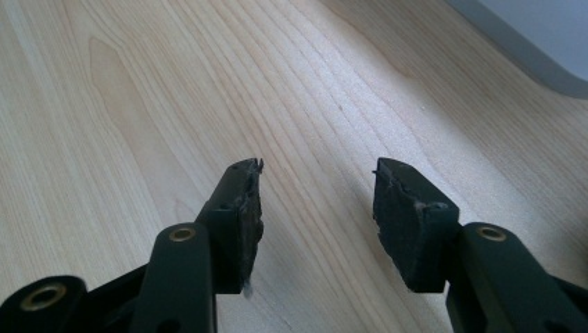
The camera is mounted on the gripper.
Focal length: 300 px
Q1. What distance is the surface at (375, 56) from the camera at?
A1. 5.8 in.

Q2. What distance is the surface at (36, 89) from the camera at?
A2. 7.7 in.

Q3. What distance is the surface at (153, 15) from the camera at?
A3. 7.3 in.

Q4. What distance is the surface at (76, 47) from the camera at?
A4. 7.7 in.

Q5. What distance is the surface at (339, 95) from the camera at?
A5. 5.8 in.

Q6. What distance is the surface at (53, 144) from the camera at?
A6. 7.2 in.

